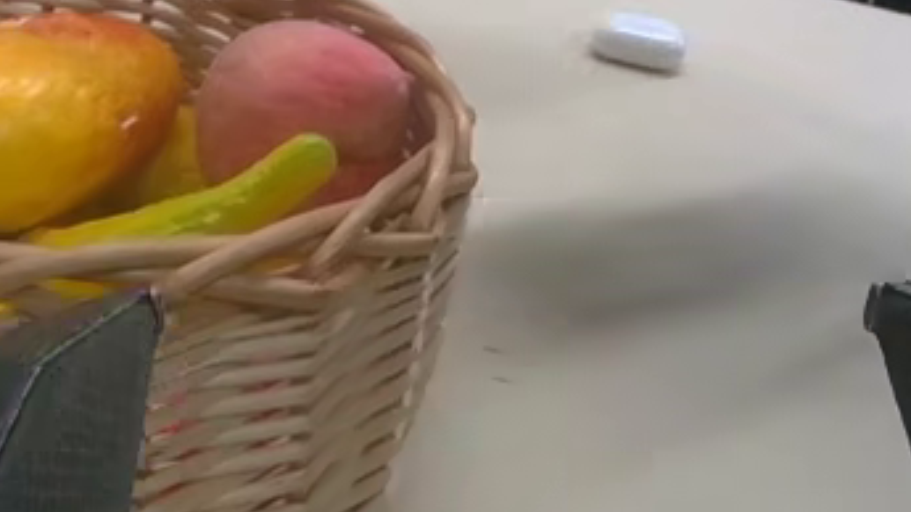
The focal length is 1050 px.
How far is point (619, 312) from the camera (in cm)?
37.2
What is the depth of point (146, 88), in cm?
29.4
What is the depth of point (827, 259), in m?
0.429
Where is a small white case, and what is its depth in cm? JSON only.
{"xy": [637, 43], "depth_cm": 59.0}
